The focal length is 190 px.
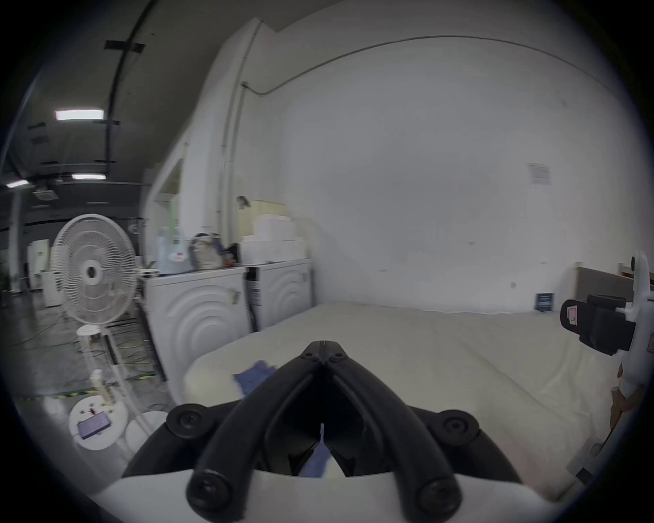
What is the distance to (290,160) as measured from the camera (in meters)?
1.794

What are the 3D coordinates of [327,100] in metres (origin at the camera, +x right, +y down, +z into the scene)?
(-0.002, -1.655, 1.521)

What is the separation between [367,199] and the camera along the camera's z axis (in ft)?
4.720

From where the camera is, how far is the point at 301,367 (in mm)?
82

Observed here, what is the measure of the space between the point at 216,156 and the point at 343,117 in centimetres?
136.0

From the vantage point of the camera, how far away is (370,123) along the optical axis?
1.340 m

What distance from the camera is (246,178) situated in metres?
1.985

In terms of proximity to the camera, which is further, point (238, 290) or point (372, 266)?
point (372, 266)

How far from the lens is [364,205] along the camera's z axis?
1.455 meters

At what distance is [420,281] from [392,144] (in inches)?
42.07

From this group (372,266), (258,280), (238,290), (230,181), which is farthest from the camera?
(230,181)

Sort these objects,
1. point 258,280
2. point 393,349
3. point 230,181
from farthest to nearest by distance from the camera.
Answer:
point 230,181
point 258,280
point 393,349

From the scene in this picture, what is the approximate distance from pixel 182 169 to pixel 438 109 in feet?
9.759

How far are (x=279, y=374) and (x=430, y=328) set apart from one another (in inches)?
40.72

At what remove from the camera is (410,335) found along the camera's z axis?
0.835m

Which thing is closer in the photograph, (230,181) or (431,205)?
(431,205)

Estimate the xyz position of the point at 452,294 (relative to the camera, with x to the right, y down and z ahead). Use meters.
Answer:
(0.869, 0.223, 1.148)

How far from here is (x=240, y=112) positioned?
178.4 centimetres

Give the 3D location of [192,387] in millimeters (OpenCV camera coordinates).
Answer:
(-459, 426, 459)

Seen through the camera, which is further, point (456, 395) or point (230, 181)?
point (230, 181)

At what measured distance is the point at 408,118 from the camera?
1.173 metres

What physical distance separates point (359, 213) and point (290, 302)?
864 millimetres

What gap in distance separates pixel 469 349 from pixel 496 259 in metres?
0.753
